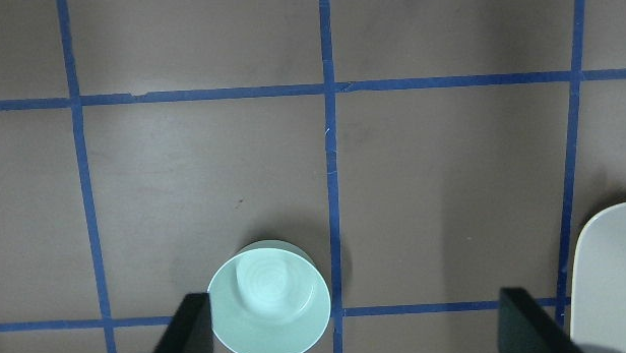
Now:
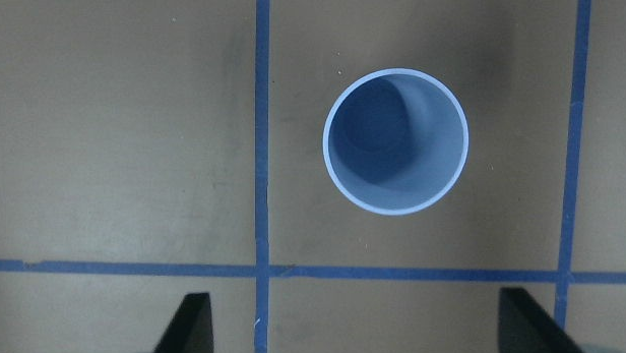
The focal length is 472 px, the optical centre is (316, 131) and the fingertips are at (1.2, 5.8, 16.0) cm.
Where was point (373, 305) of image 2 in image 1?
[421, 110]
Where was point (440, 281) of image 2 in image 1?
[475, 86]
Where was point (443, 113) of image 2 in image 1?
out of view
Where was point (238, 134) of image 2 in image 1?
out of view
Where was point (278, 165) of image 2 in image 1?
out of view
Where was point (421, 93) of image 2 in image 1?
out of view
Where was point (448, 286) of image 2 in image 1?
[482, 89]
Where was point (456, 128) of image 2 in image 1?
out of view
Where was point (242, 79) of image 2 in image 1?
out of view
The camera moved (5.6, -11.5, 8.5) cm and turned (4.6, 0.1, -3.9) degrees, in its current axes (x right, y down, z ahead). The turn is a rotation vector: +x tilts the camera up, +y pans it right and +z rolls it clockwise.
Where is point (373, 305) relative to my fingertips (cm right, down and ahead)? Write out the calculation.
In image 1: (421, 110)
Lens distortion: small
Without the rotation = (421, 110) rotated by (-4.6, -0.1, 3.9) degrees = (420, 155)
Parallax in y = 155 - 305 = -150 px
Pixels from centre = 155 - 131 = 24 px
Depth = (focal length * move down - pixels from centre * move ahead) / parallax = (472 * (-11.5) - 24 * 8.5) / (-150) = (-5428 - 204) / (-150) = -5632 / (-150) = 37.5 cm
Right of the camera = (x - centre x) * depth / focal length = (373 - 316) * 37.5 / 472 = 4.5 cm
Down from the camera = (y - centre y) * depth / focal length = (305 - 131) * 37.5 / 472 = 13.8 cm
Offset = (right, down, depth) - fingertips = (4.5, 13.8, 37.5) - (1.2, 5.8, 16.0) = (3.3, 8.0, 21.5) cm
If I closed now, would that point be between the fingertips? no
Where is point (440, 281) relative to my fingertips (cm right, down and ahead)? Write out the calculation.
In image 1: (475, 86)
Lens distortion: small
Without the rotation = (475, 86) rotated by (-4.6, -0.1, 3.9) degrees = (475, 135)
Parallax in y = 135 - 281 = -146 px
Pixels from centre = 135 - 131 = 4 px
Depth = (focal length * move down - pixels from centre * move ahead) / parallax = (472 * (-11.5) - 4 * 8.5) / (-146) = (-5428 - 34) / (-146) = -5462 / (-146) = 37.4 cm
Right of the camera = (x - centre x) * depth / focal length = (440 - 316) * 37.4 / 472 = 9.8 cm
Down from the camera = (y - centre y) * depth / focal length = (281 - 131) * 37.4 / 472 = 11.9 cm
Offset = (right, down, depth) - fingertips = (9.8, 11.9, 37.4) - (1.2, 5.8, 16.0) = (8.6, 6.1, 21.4) cm
If I closed now, would that point be between the fingertips? no
